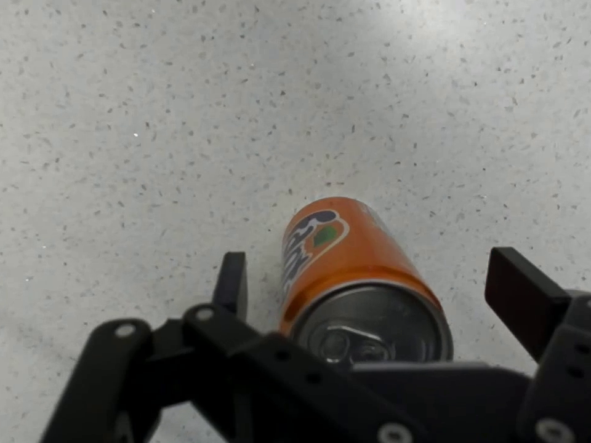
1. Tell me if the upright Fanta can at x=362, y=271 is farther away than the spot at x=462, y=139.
No.
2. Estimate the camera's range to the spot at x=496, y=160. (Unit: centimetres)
About 23.3 centimetres.
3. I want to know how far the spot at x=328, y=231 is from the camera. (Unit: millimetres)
About 183 millimetres.
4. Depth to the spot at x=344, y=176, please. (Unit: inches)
About 9.2 inches.
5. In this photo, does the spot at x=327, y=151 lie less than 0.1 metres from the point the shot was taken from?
No.
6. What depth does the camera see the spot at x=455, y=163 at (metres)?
About 0.233 metres.
